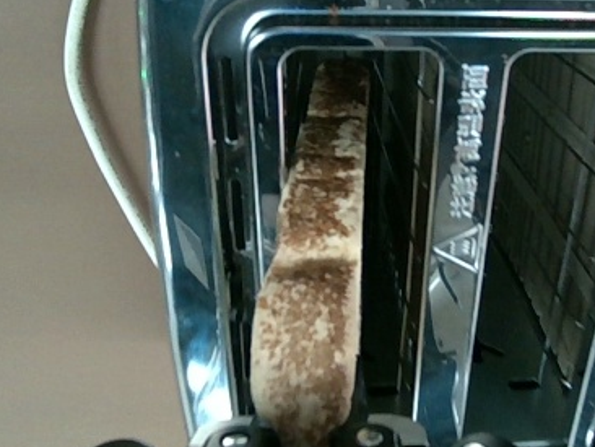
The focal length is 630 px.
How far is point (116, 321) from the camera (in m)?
0.385
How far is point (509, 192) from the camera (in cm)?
24.9
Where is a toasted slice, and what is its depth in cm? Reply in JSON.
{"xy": [314, 293], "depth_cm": 12.7}
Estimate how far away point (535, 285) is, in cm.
23.0
